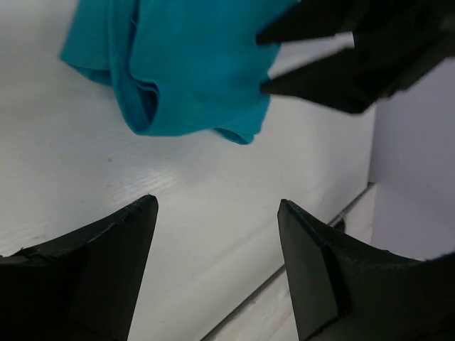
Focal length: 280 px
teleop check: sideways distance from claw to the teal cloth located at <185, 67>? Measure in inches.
Left: 1.1 in.
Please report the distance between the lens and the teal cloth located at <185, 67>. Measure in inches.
~8.7 in.
